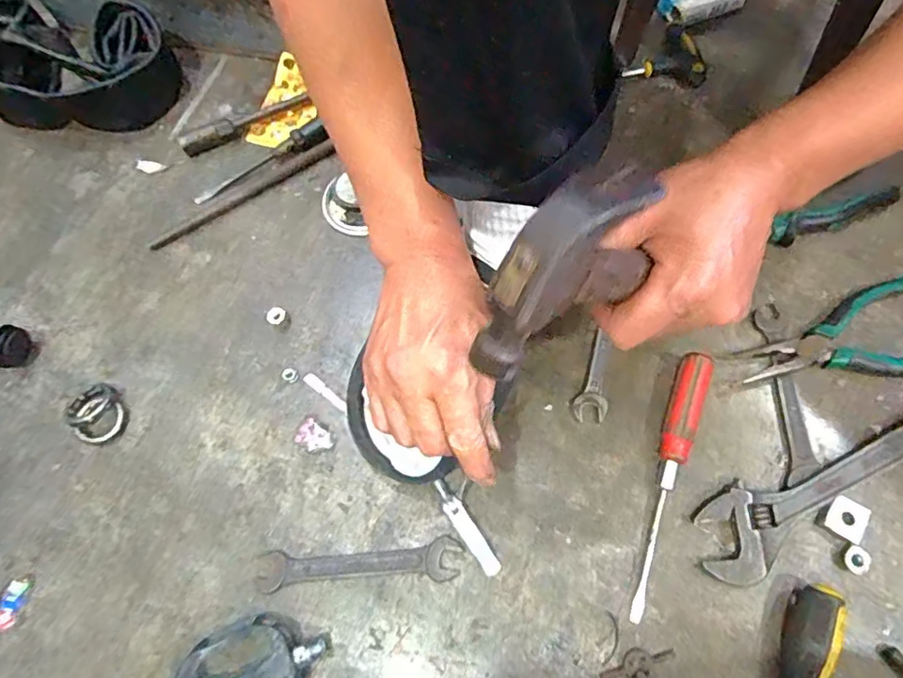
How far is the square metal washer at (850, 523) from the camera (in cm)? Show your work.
Opposite edges: (827, 509), (866, 528)
Physical size across the view ≈ 3.2 cm
Size in the image = √((866 - 827)² + (528 - 509)²) = 43 px
Focal length ≈ 570 px
Depth = focal length × physical size / size in the image = 570 × 3.2 / 43 = 42.4 cm
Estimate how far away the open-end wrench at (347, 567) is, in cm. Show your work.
Opposite edges: (261, 568), (462, 551)
Physical size across the view ≈ 14.6 cm
Size in the image = √((462 - 261)² + (568 - 551)²) = 202 px
Depth = focal length × physical size / size in the image = 570 × 14.6 / 202 = 41.2 cm
